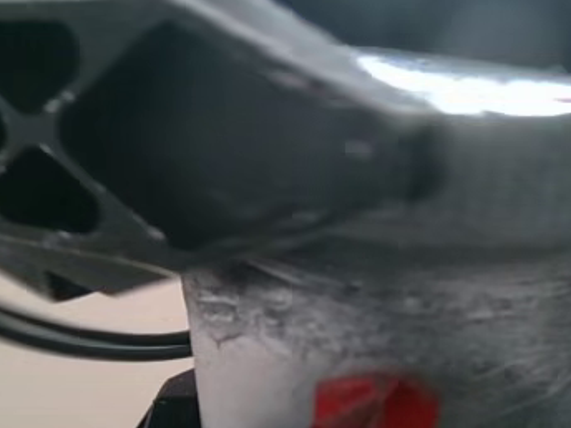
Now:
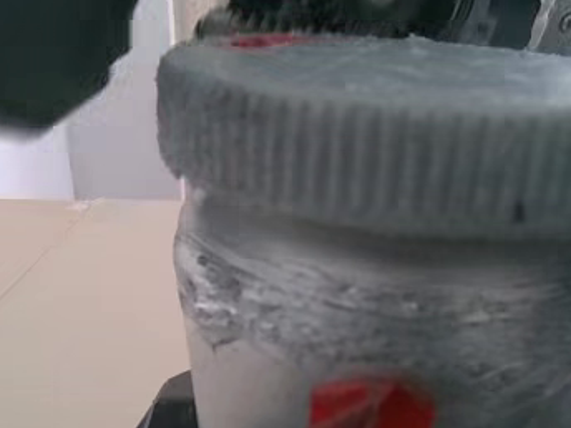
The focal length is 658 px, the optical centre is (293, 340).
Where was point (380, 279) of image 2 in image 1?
moved
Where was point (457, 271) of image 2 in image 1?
moved
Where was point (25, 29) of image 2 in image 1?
out of view
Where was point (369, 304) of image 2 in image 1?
moved
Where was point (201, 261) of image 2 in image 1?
moved
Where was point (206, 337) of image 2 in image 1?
moved
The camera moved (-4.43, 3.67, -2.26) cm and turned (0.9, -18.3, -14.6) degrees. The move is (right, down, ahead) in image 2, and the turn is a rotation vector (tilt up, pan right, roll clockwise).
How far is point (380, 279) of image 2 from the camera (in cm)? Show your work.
In image 1: it moved, so can't triangulate
Depth by eye ≈ 5.4 cm
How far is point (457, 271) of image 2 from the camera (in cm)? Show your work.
In image 1: it moved, so can't triangulate
Depth by eye ≈ 5.4 cm
